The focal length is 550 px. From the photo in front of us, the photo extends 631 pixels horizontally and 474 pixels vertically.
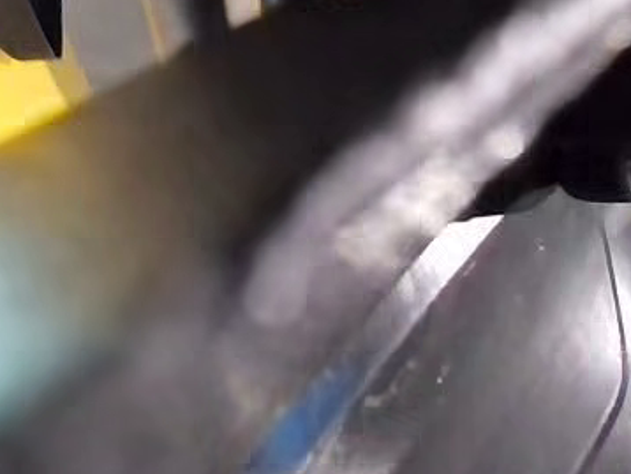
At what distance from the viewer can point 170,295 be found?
0.339 feet

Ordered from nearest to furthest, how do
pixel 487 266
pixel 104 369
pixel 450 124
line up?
1. pixel 450 124
2. pixel 104 369
3. pixel 487 266

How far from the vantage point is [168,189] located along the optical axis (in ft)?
0.345

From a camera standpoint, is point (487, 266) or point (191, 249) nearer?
point (191, 249)

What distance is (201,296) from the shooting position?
104mm

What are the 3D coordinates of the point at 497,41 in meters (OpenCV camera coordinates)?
(0.017, -0.018, 0.052)

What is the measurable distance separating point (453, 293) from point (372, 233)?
0.139 metres

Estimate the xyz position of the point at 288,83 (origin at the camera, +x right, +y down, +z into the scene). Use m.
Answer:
(-0.003, -0.015, 0.054)

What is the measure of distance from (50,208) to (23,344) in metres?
0.025

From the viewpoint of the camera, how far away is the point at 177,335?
10.3 centimetres

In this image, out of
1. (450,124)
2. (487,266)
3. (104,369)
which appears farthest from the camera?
(487,266)

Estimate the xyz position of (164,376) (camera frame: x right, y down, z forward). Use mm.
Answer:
(-28, 26, 101)

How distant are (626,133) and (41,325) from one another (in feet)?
0.319

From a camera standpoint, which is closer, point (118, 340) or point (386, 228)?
point (386, 228)

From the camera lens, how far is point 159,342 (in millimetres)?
102

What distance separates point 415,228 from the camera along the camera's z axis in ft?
0.199

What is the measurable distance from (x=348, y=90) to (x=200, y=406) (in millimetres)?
70

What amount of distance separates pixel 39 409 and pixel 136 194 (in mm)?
41

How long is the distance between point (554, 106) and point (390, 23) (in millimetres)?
25

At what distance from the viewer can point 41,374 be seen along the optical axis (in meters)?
0.096

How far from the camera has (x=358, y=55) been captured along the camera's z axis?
0.176 ft

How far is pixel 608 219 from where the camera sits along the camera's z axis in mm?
179

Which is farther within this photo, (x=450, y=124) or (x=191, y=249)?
(x=191, y=249)
